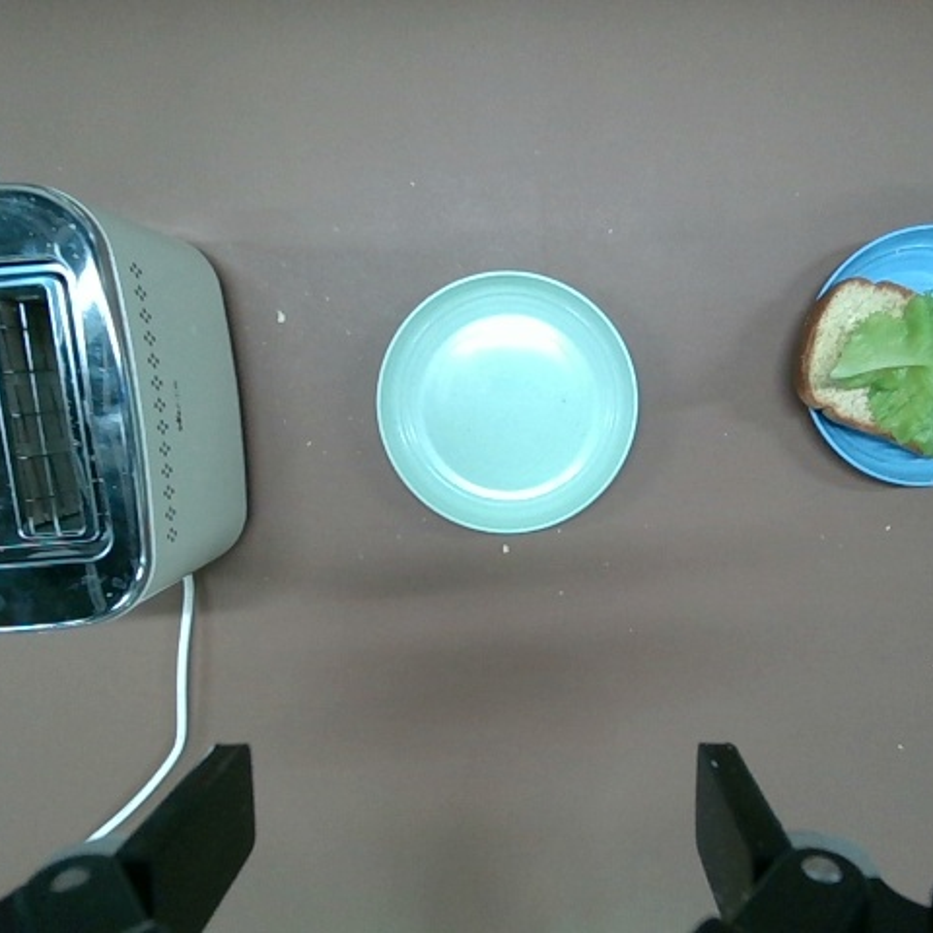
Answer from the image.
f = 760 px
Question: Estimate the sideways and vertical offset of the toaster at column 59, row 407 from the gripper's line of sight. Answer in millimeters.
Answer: 260 to the left, then 77 up

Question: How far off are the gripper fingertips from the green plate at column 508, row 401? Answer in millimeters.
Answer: 438

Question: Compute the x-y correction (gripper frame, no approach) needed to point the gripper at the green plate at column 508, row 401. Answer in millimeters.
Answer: 3 to the left, then 82 up

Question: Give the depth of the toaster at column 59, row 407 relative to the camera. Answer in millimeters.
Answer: 432

